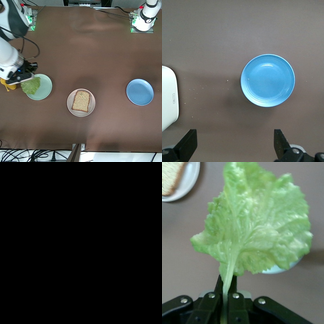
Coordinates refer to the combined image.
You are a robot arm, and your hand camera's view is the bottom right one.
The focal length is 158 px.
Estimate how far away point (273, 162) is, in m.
0.389
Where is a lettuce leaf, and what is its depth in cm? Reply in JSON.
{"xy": [256, 227], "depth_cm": 13.7}
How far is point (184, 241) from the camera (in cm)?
45.7
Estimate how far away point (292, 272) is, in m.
0.435
